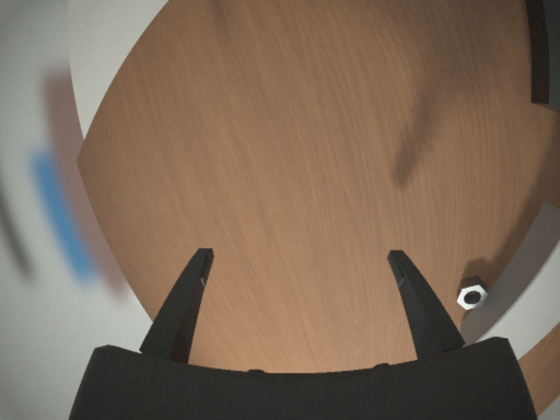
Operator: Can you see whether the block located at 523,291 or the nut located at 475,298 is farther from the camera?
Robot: My answer is the nut.
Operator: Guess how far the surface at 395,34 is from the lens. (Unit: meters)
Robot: Around 0.093 m.
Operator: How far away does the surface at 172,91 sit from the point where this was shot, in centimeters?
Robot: Approximately 19.9 cm.
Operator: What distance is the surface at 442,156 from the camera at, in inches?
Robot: 4.2 in, roughly.
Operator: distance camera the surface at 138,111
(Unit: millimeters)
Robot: Estimated at 246 mm.
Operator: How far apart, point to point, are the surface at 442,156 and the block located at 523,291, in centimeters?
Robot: They're about 8.6 cm apart.
